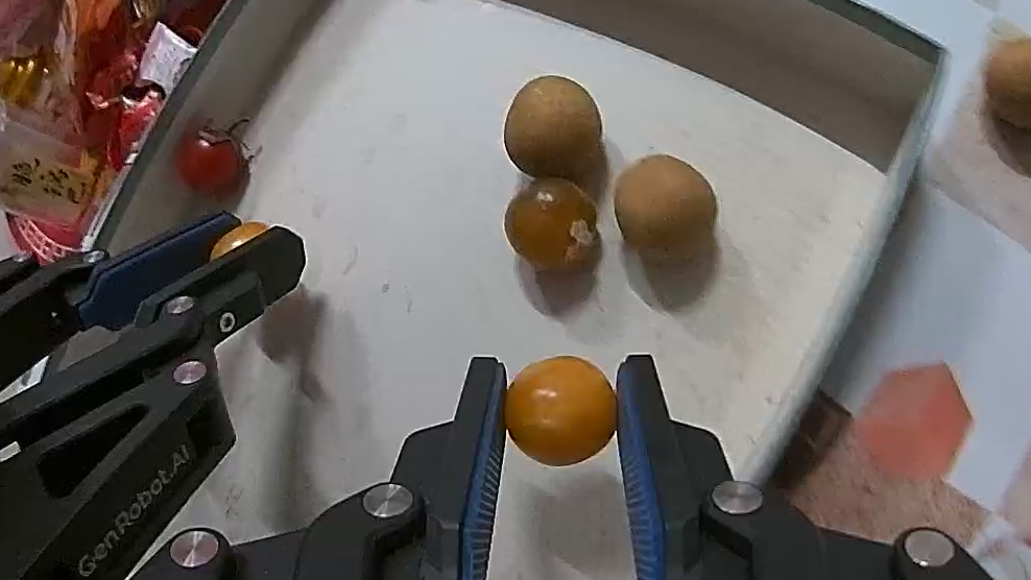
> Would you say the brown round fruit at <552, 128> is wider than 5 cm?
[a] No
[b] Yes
[a]
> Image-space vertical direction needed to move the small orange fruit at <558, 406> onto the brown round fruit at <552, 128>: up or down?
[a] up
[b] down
[a]
